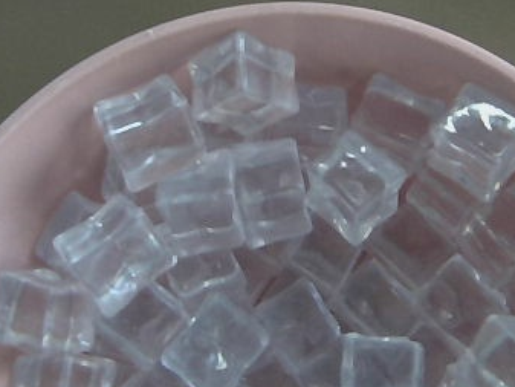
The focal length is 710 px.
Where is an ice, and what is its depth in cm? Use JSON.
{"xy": [43, 311], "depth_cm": 19.7}
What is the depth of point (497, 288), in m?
0.201
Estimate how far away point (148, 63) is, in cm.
19.5
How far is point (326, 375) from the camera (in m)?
0.206
